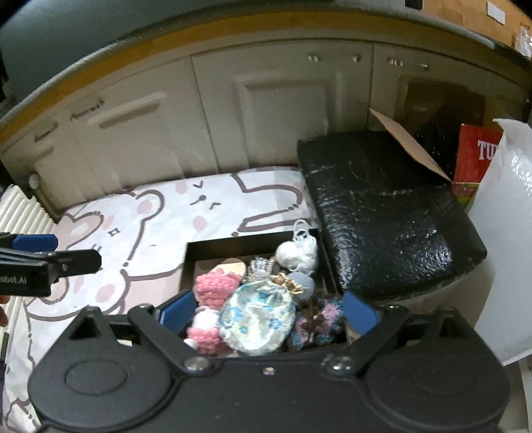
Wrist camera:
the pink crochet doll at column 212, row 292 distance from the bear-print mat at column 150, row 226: 27.5 cm
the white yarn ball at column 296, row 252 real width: 5.6 cm
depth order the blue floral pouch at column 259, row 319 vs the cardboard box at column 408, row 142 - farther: The cardboard box
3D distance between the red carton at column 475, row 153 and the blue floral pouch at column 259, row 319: 44.8 cm
